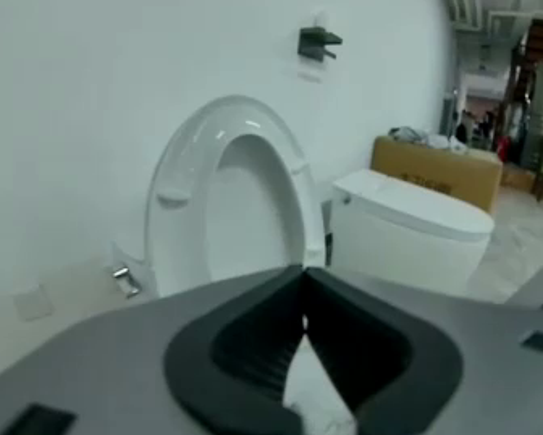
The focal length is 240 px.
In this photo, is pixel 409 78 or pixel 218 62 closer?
pixel 218 62

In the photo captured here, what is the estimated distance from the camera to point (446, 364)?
0.161ft

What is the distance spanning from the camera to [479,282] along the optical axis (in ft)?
3.93

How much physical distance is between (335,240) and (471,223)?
58.3 centimetres

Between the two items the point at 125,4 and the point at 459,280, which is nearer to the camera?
the point at 125,4

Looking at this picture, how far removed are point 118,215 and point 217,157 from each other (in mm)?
402

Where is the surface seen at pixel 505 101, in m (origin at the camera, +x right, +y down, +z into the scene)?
(4.595, -2.028, 3.136)

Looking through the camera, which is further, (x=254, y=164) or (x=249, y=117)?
(x=254, y=164)

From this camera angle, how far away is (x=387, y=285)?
0.09 metres

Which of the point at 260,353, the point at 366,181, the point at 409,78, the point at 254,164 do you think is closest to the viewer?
the point at 260,353

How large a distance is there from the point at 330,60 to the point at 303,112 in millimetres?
293

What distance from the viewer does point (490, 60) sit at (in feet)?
10.15

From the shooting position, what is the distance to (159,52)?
1.538 ft

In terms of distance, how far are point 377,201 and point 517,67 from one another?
212.06 inches

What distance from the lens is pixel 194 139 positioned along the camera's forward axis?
318mm

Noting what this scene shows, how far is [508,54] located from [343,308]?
6234mm

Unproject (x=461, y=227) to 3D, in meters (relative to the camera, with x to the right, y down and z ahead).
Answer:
(0.686, 0.069, 0.753)

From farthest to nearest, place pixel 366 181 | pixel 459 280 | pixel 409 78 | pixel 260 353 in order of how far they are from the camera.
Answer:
pixel 409 78 → pixel 366 181 → pixel 459 280 → pixel 260 353

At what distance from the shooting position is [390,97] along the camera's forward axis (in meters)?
1.49

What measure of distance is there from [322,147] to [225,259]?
0.83 metres

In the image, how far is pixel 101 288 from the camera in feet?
2.05

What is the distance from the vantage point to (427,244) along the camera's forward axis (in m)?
0.83

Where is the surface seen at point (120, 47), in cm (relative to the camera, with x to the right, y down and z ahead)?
(-34.6, -34.8, 40.9)
